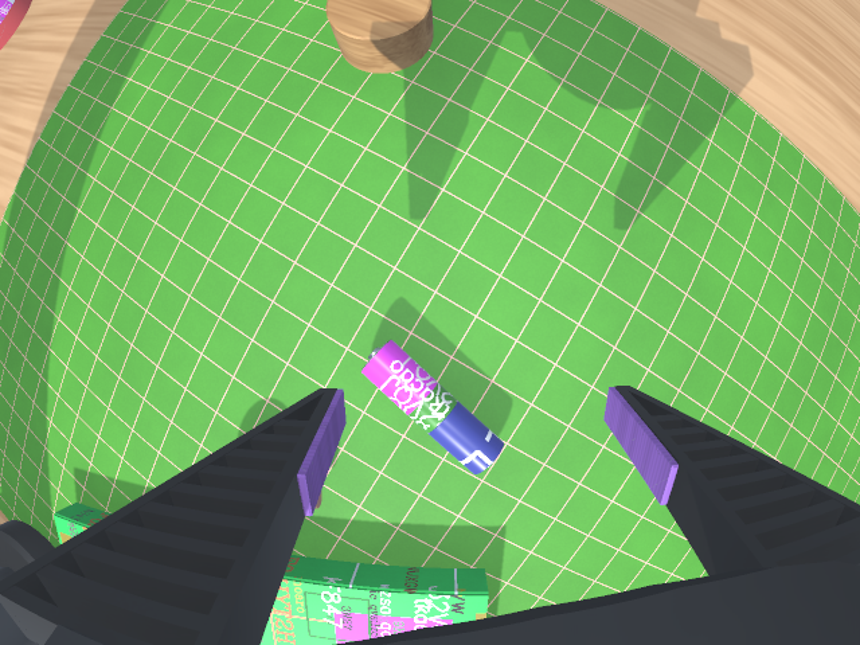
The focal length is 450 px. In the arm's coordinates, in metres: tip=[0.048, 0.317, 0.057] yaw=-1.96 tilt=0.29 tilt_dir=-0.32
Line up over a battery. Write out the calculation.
Battery: pixel (433, 407)
Going straight down, the gripper lands at: (468, 381)
Offset right in the image ≈ -0.011 m
Offset up in the image ≈ -0.007 m
Image right, in the arm's axes = (cos(yaw), sin(yaw)) = (cos(-1.96), sin(-1.96)) = (-0.379, -0.925)
Image up, in the arm's axes = (-sin(yaw), cos(yaw)) = (0.925, -0.379)
Move = offset right * image right + offset up * image up = -0.011 * (-0.379, -0.925) + (-0.007) * (0.925, -0.379) = (-0.002, 0.013) m
Target = tip + move = (0.048, 0.317) + (-0.002, 0.013) = (0.046, 0.330) m
Distance to move = sqrt((-0.002)^2 + 0.013^2) = 0.013 m
Lined up to begin with (within 0.02 m)? 0.013 < 0.02, so yes
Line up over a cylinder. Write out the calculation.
Cylinder: pixel (382, 32)
Going straight down, the gripper lands at: (468, 381)
Offset right in the image ≈ -0.027 m
Offset up in the image ≈ 0.114 m
Image right, in the arm's axes = (cos(yaw), sin(yaw)) = (cos(-1.96), sin(-1.96)) = (-0.379, -0.925)
Image up, in the arm's axes = (-sin(yaw), cos(yaw)) = (0.925, -0.379)
Move = offset right * image right + offset up * image up = -0.027 * (-0.379, -0.925) + 0.114 * (0.925, -0.379) = (0.116, -0.018) m
Target = tip + move = (0.048, 0.317) + (0.116, -0.018) = (0.164, 0.299) m
Distance to move = sqrt(0.116^2 + (-0.018)^2) = 0.117 m
Lined up to begin with (within 0.02 m)? 0.117 >= 0.02, so no
